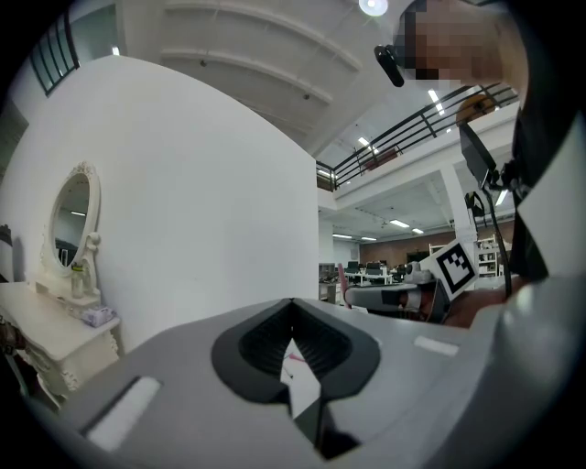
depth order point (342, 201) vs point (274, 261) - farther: point (342, 201)
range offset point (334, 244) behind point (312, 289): 4.56m
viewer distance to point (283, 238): 0.89m
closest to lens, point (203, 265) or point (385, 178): point (203, 265)
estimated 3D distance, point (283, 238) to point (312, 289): 0.42m
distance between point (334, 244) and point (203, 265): 5.34m
